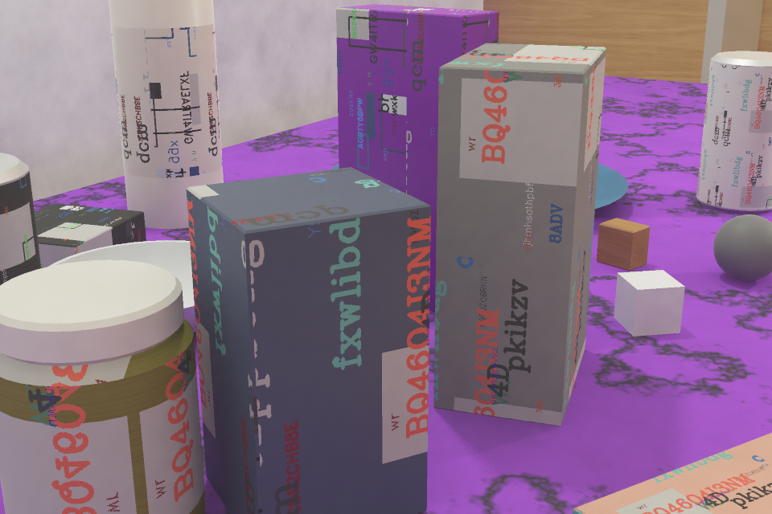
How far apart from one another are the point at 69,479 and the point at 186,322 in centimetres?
7.0

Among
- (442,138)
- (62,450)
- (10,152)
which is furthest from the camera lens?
(10,152)

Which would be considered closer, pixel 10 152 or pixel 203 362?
pixel 203 362

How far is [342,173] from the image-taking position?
385 mm

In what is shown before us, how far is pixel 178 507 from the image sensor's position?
0.349 meters

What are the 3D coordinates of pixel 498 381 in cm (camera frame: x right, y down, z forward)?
(5.2, 5.8, 45.1)

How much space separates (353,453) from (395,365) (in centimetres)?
3.6

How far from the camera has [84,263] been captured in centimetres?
36.7

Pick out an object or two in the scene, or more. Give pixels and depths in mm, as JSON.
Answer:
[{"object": "box", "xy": [515, 226], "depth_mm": 425}]

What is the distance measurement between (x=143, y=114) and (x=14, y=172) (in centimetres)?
26.1

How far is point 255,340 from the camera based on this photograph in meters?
0.326

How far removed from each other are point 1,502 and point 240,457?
110 millimetres

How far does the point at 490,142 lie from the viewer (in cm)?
41.7

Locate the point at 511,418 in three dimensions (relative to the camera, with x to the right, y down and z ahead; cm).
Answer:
(5.8, 7.5, 45.5)

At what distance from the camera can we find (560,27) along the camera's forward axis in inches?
130.69

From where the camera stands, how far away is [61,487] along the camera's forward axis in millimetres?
326

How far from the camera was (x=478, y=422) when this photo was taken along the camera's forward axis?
453 mm

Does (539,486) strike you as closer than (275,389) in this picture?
No
